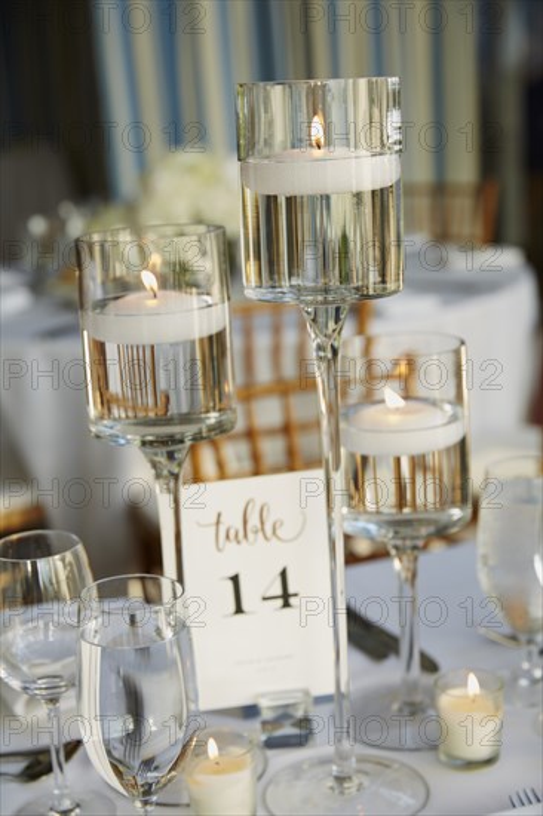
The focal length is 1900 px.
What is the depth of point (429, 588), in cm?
163.8
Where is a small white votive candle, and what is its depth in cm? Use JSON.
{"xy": [469, 717], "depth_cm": 134.0}
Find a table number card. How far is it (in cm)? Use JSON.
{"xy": [257, 586], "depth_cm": 141.9}
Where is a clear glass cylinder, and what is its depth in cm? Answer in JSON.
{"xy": [321, 187], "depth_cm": 123.8}
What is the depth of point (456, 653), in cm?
152.3
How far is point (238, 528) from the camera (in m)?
1.415
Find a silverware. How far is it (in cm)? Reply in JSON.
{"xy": [379, 640], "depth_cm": 154.2}
